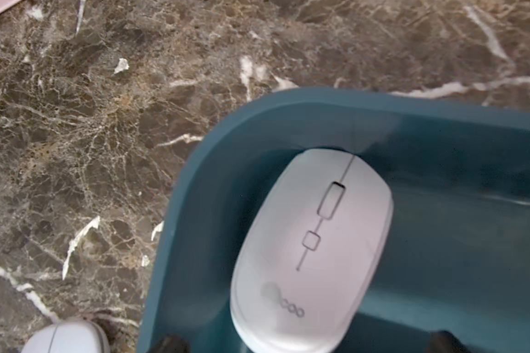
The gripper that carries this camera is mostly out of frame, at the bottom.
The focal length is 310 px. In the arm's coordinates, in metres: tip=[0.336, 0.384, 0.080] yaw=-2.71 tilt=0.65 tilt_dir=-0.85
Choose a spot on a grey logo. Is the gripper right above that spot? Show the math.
Grey logo: at (272, 295)
Spot straight below the gripper: (320, 320)
Gap right in the picture ~ -0.021 m
Gap up in the picture ~ 0.010 m
Picture right, in the arm's axes = (cos(yaw), sin(yaw)) = (cos(-2.71), sin(-2.71)) = (-0.908, -0.418)
Picture up, in the arm's axes = (-sin(yaw), cos(yaw)) = (0.418, -0.908)
Move = gap right * picture right + gap up * picture up = -0.021 * (-0.908, -0.418) + 0.010 * (0.418, -0.908) = (0.023, 0.000) m
Target = tip + move = (0.336, 0.384) + (0.023, 0.000) = (0.359, 0.384) m
Length of the move = sqrt(0.023**2 + 0.000**2) = 0.023 m
Lined up (within 0.02 m)? 0.023 >= 0.02, so no
